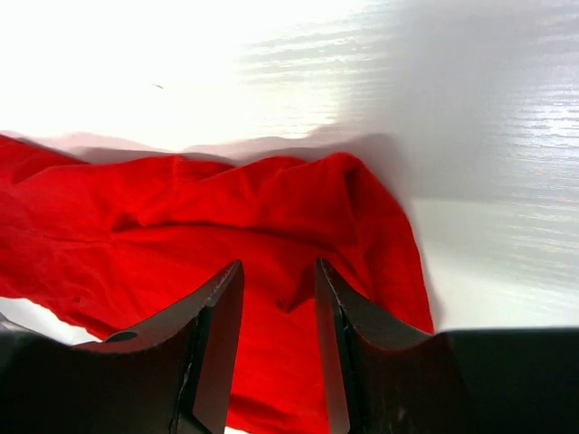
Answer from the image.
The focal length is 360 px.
Operator: Is the red shirt @ column 181, row 217 within 3 centimeters of the gripper's line of approach? (yes/no)
Robot: No.
Operator: How far ahead, along the approach direction, is the red shirt @ column 181, row 217 from the gripper fingers in cm? Digits only.
Robot: 5.2
